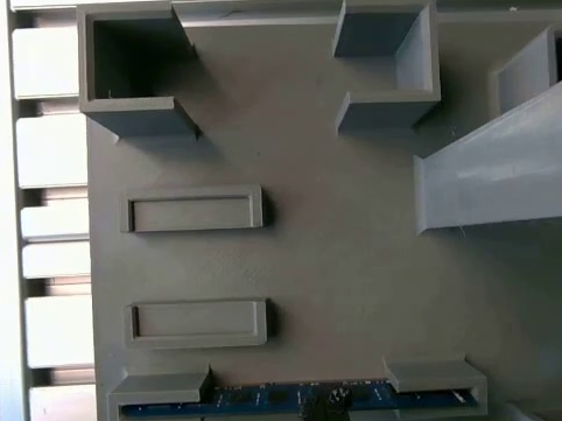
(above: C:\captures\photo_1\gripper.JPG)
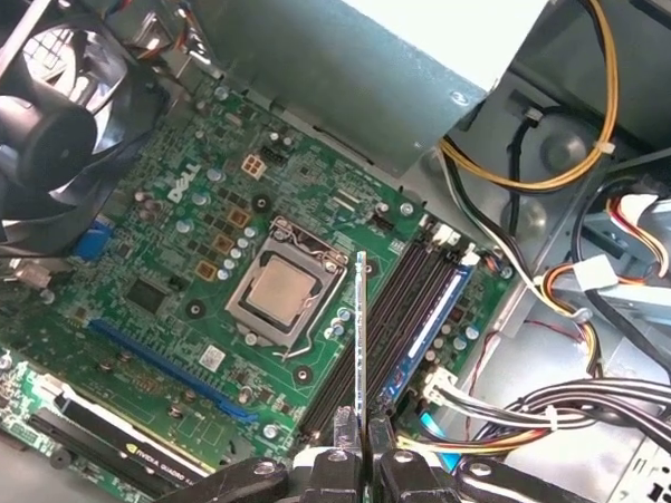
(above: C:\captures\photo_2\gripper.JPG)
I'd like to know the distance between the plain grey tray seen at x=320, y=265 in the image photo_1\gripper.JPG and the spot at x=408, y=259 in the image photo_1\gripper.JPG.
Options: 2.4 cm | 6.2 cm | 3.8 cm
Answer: 3.8 cm
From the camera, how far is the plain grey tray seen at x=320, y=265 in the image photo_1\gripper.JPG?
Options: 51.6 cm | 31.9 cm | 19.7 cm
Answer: 19.7 cm
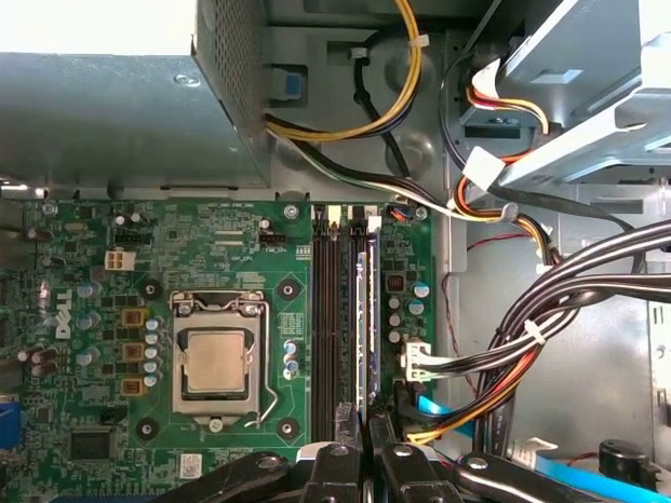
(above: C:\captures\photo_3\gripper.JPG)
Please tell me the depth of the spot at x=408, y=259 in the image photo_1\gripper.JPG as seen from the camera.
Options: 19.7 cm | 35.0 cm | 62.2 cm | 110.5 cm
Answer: 19.7 cm
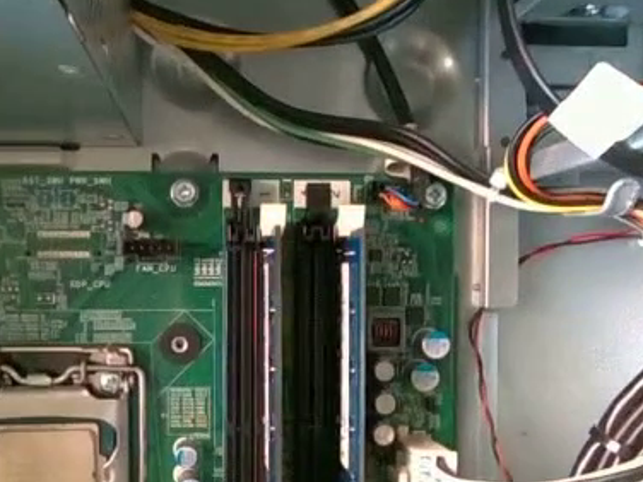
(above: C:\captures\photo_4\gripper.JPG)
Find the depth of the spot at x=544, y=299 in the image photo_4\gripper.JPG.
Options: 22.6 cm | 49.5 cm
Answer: 22.6 cm
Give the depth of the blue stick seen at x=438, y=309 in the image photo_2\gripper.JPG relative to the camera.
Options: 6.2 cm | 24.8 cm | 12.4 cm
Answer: 24.8 cm
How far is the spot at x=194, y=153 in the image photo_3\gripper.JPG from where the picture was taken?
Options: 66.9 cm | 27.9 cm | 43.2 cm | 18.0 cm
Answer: 18.0 cm
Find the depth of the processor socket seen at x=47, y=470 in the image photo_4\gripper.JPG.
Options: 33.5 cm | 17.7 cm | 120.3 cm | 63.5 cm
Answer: 17.7 cm
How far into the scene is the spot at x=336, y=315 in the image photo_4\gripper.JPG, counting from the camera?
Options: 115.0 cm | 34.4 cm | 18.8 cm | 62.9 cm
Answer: 18.8 cm
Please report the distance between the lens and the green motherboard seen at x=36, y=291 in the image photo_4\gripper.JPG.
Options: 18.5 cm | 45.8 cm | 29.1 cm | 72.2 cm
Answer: 18.5 cm
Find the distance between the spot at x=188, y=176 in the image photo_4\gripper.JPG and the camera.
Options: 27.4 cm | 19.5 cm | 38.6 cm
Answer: 19.5 cm
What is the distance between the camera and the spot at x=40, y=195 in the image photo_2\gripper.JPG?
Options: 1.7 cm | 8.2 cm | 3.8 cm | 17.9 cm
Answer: 17.9 cm
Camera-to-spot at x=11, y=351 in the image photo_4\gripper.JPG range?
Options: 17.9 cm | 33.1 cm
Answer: 17.9 cm
